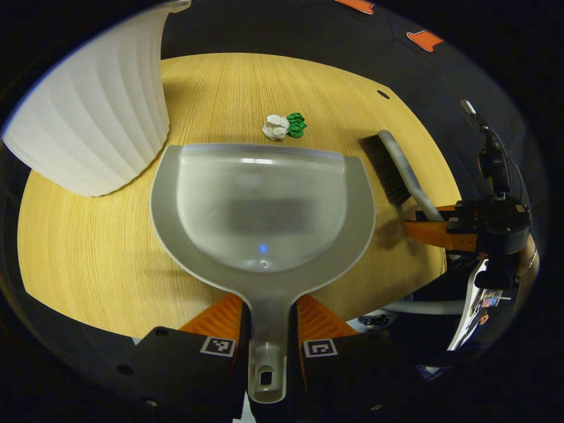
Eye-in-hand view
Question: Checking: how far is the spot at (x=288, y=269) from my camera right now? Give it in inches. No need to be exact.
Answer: about 6 in

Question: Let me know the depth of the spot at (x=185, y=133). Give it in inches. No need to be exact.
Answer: about 7 in

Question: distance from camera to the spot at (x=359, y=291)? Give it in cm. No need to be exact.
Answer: about 19 cm

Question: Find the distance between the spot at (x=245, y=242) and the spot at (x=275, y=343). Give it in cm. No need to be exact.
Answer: about 10 cm

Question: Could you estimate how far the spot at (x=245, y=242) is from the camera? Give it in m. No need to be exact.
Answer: about 0.16 m

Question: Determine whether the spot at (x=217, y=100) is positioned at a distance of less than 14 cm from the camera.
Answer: no

